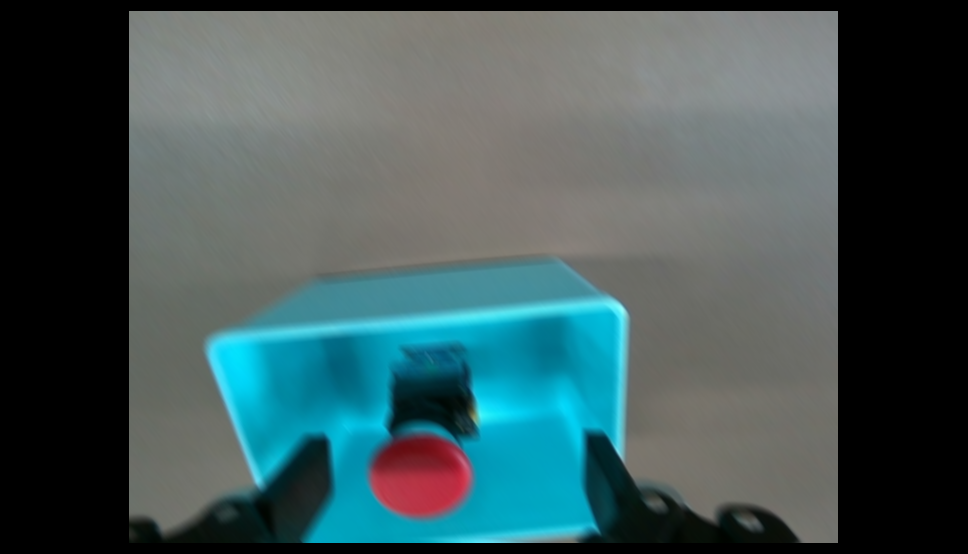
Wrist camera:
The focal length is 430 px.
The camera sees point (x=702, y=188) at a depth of 0.20 meters.
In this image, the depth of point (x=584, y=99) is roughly 0.19 meters.
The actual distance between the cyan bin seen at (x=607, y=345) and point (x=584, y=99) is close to 0.11 meters.
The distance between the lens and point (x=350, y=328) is 0.15 meters.
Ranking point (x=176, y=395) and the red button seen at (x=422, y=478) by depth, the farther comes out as point (x=176, y=395).
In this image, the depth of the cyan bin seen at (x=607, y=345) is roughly 0.16 meters.
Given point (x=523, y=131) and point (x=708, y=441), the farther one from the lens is point (x=708, y=441).
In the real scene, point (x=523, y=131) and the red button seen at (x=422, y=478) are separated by 0.15 meters, point to point.
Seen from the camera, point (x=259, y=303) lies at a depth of 0.22 meters.
